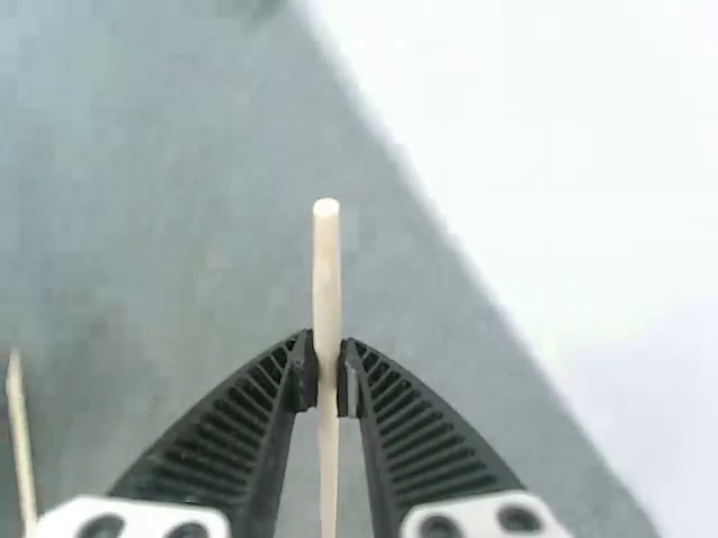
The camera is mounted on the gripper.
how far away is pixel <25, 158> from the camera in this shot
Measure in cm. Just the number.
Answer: 43.5
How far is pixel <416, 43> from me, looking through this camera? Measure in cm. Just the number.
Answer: 51.4
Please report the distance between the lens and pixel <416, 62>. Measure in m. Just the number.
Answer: 0.521
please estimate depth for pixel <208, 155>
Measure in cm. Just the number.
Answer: 50.9
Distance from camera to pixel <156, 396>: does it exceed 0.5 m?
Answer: No.
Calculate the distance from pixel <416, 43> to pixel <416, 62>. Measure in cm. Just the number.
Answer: 1.8
